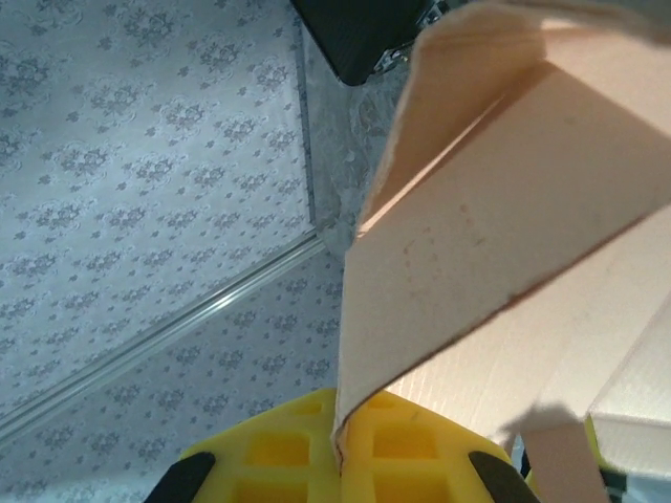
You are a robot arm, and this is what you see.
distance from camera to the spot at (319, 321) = 850 mm.
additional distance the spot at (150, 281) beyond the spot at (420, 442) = 639 mm.
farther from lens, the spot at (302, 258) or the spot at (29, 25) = The spot at (302, 258).
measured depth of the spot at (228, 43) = 481 mm.
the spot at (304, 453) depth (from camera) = 72 mm.
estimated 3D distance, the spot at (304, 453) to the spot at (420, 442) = 20 mm.
